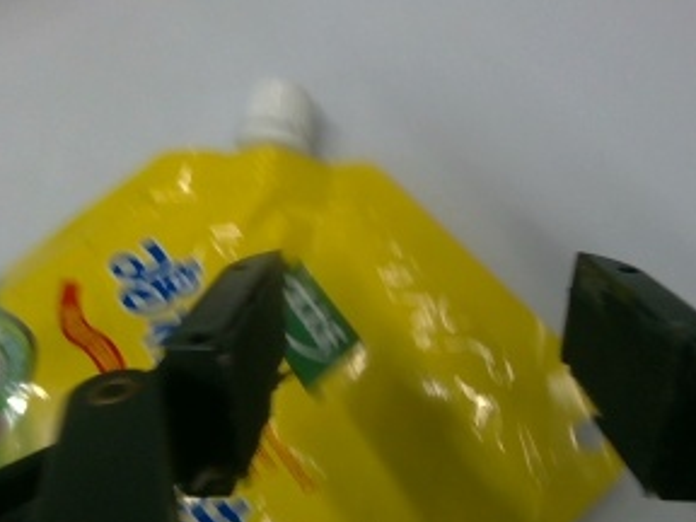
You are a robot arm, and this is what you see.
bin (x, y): not in the image
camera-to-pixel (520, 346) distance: 5.2 in
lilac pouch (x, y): not in this picture
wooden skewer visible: no
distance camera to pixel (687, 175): 6.2 in
